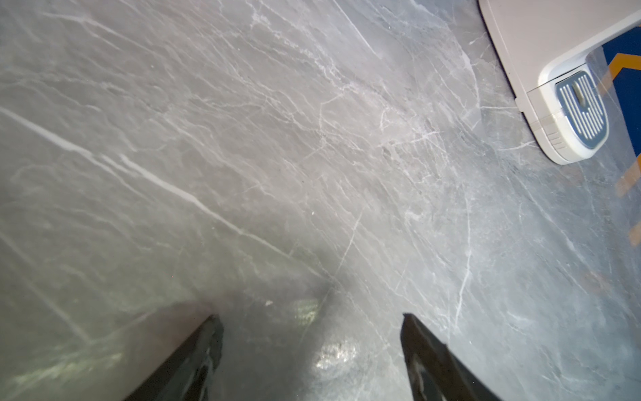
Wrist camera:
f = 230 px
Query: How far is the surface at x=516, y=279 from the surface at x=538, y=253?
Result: About 4.3 cm apart.
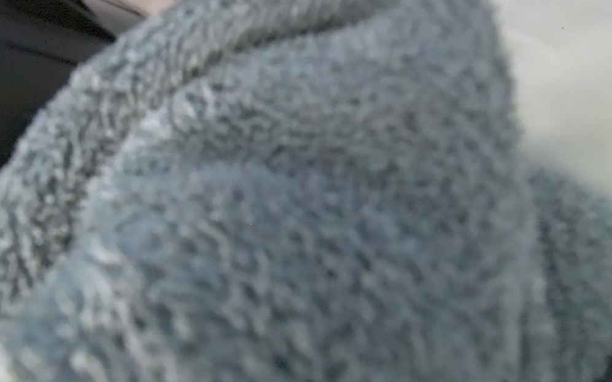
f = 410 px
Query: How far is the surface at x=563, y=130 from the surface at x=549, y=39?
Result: About 1.4 cm apart.
